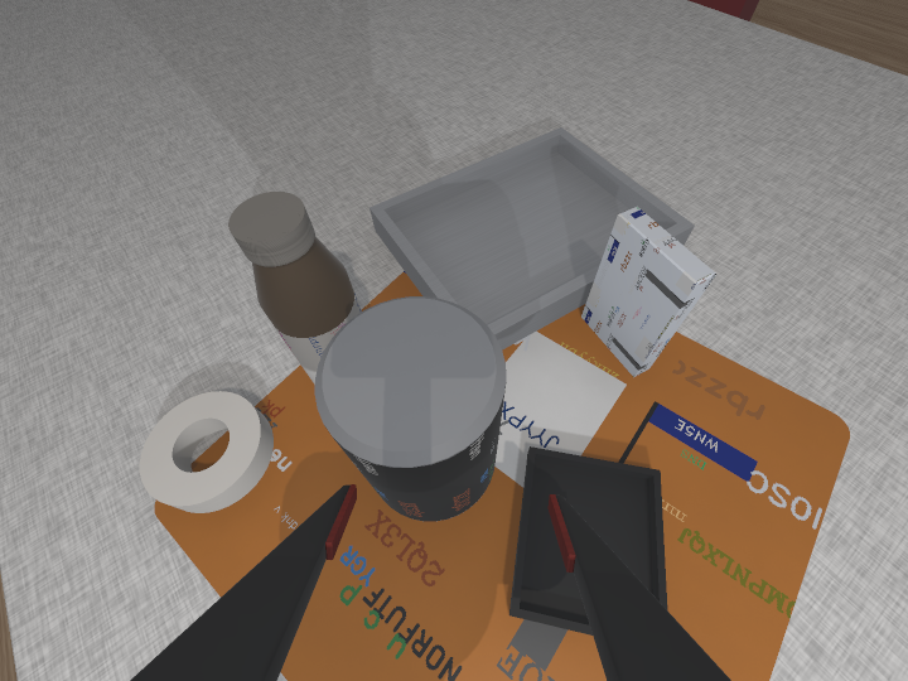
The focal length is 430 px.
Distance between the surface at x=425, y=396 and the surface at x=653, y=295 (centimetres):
14.4
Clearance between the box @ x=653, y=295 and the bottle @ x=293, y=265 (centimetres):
14.4
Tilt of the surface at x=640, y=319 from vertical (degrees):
0
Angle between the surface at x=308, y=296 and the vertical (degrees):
17
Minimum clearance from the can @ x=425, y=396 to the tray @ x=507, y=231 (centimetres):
2.9
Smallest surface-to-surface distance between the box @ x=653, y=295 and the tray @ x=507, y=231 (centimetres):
0.8
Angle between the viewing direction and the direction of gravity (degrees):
33
